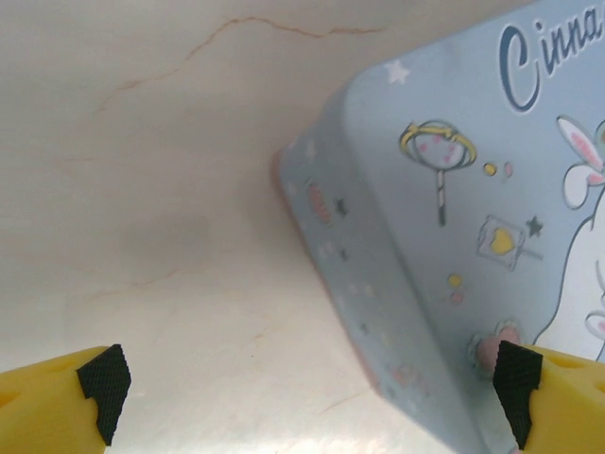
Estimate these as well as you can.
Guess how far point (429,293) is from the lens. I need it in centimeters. Approximately 8.9 cm.
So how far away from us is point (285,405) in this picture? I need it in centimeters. Approximately 15.1 cm.
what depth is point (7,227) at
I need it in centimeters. Approximately 12.2 cm.
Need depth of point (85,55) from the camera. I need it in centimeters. Approximately 13.1 cm.
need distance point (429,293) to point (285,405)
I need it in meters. Approximately 0.092 m.
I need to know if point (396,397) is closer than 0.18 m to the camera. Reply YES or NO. YES.
